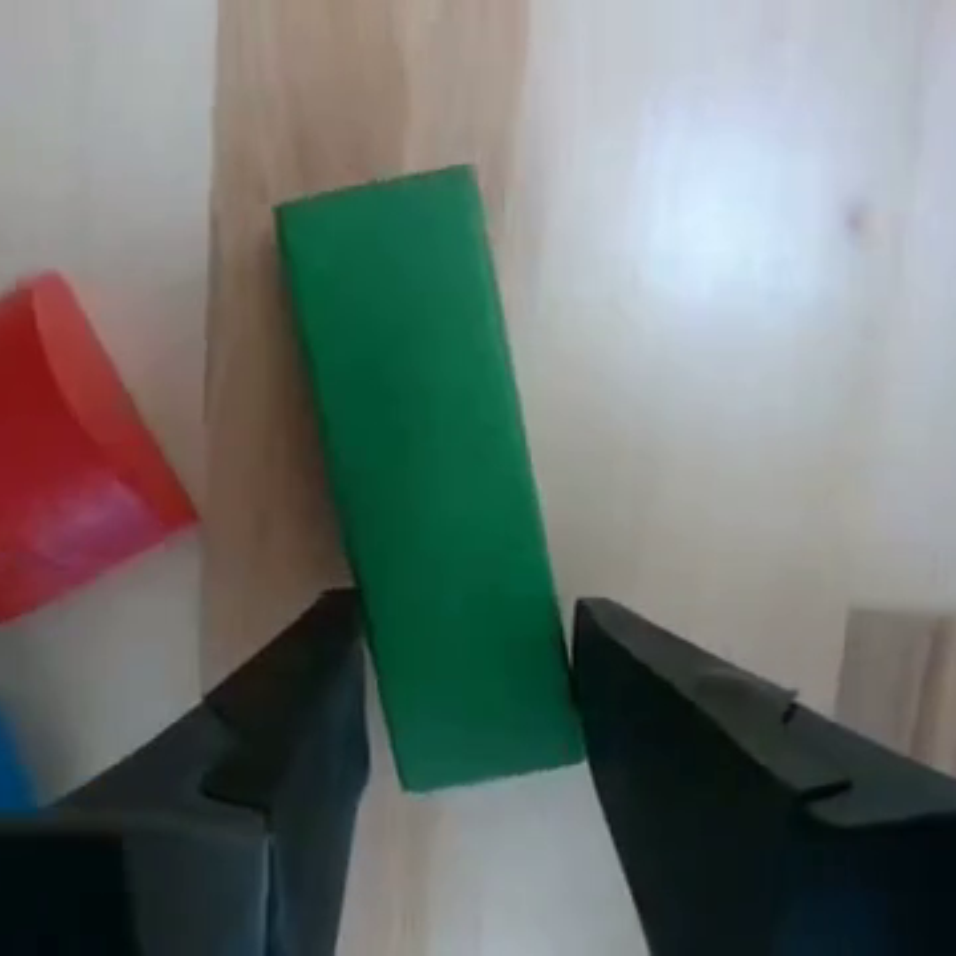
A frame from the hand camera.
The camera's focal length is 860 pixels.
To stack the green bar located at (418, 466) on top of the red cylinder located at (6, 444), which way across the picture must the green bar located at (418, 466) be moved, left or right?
Left.
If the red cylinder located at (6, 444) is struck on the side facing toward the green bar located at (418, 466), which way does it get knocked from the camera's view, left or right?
Left.
